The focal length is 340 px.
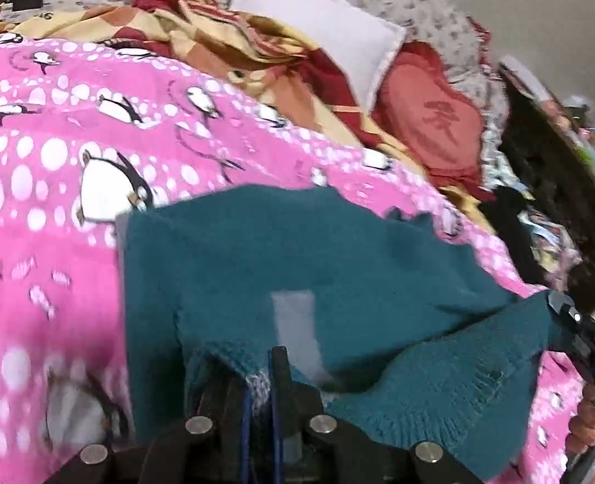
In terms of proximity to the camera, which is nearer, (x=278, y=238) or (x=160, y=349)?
(x=160, y=349)

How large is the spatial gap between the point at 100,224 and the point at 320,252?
14.7cm

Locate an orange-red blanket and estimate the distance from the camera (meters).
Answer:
(180, 28), 0.459 meters

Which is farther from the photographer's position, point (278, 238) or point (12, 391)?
point (278, 238)

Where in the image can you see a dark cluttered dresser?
(556, 172)

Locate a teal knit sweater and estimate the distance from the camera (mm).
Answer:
(318, 256), 234 mm

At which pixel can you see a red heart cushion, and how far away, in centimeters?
(428, 116), 75.6 centimeters

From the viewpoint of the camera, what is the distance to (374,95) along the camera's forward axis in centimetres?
73.2

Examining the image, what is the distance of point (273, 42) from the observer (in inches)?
20.65

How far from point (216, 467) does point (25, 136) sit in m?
0.22

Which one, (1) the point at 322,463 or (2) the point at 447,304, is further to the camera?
(2) the point at 447,304

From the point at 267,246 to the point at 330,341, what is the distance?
0.07m

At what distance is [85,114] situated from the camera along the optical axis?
214mm

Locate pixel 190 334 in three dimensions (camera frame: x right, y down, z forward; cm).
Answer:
(-5.6, 4.8, 16.7)

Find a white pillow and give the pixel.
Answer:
(318, 17)

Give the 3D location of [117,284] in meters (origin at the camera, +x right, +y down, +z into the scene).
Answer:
(-0.108, 0.024, 0.182)

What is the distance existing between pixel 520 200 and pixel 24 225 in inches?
39.88

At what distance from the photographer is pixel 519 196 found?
2.602ft

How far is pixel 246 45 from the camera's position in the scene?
1.675ft

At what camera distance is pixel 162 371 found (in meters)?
0.16

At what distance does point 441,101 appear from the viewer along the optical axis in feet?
2.54

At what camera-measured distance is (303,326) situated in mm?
209
